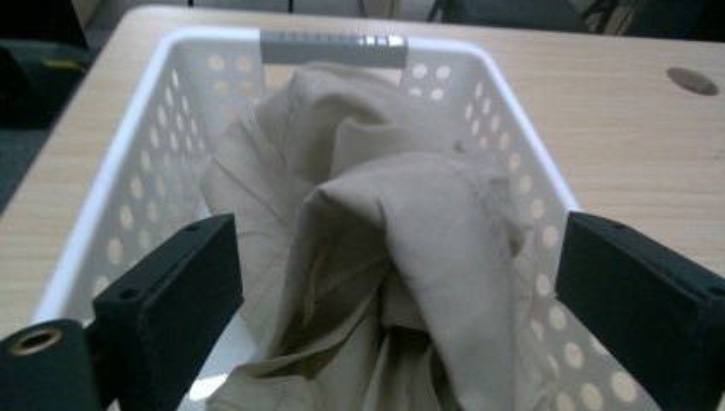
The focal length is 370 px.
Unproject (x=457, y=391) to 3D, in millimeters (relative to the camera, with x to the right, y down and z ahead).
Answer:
(20, 39, 77)

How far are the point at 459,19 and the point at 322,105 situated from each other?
99.5 cm

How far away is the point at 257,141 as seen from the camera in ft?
0.524

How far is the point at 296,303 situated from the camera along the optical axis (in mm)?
103

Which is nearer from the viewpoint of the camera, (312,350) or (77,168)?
(312,350)

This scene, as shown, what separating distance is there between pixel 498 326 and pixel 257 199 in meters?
0.113

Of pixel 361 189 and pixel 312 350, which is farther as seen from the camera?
pixel 312 350

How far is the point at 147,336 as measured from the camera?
0.057 metres

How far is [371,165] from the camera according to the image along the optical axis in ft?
0.283

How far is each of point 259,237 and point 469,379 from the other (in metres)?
0.105

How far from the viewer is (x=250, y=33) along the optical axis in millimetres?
197

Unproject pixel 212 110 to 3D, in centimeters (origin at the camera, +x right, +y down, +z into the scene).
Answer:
(-8.8, -5.6, 21.7)

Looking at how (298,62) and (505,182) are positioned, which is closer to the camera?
(505,182)

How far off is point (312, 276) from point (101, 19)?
1774 mm

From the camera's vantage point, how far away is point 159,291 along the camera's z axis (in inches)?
2.38

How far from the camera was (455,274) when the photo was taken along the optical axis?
7.5cm

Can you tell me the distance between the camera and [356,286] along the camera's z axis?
10.2 centimetres

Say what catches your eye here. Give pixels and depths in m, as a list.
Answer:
- white perforated basket (129,172): 0.137 m
